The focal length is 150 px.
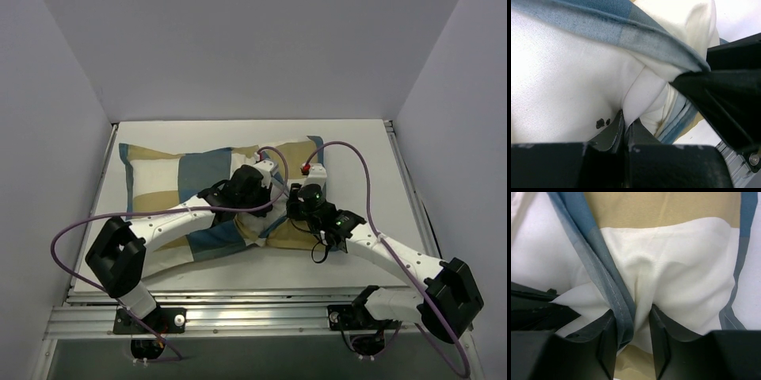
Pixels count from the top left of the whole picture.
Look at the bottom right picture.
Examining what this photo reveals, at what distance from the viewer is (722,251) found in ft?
0.451

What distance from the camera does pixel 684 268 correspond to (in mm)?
132

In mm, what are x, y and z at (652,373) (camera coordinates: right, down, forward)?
(19, 91, 160)

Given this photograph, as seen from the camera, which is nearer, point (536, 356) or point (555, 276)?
point (536, 356)

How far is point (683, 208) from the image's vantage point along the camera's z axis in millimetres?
130

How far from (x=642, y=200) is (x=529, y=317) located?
13.7cm

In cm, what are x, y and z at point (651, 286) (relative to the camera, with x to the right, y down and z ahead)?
(1.5, -0.1, 13.1)

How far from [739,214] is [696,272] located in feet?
0.230

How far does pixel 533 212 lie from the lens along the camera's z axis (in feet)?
0.526

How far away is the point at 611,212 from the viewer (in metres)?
0.138

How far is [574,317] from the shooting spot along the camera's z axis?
0.161 metres

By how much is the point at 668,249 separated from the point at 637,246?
2.8 centimetres

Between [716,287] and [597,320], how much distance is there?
107 millimetres

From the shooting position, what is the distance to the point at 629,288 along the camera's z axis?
0.137 metres

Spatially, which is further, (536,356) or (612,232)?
(612,232)

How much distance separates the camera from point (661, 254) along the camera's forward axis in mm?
128

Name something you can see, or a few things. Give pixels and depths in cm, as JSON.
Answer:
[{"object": "pillowcase", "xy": [667, 266], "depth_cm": 12.7}]
